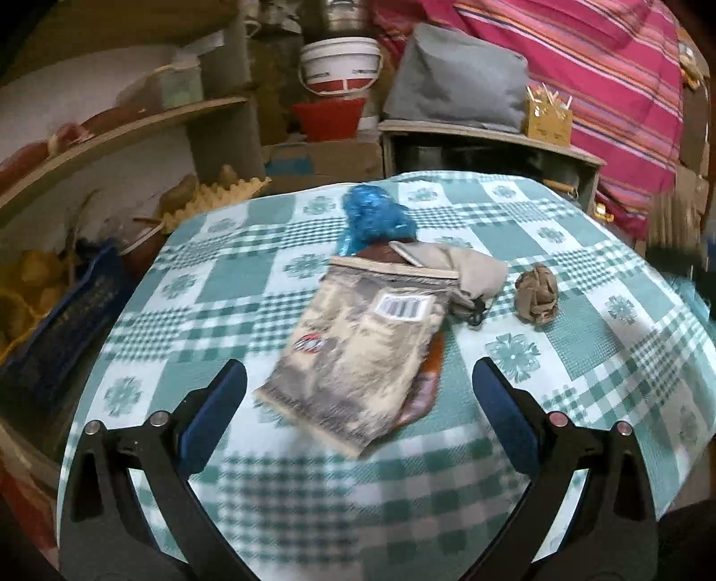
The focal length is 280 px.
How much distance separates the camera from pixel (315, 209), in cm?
Roughly 39.1cm.
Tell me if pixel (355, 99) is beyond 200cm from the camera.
No.
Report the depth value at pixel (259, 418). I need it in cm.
Roughly 15.3cm.
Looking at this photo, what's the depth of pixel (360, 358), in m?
Roughly 0.152m.
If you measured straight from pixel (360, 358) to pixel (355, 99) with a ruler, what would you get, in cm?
Roughly 77.5cm.
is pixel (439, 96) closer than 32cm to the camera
No.
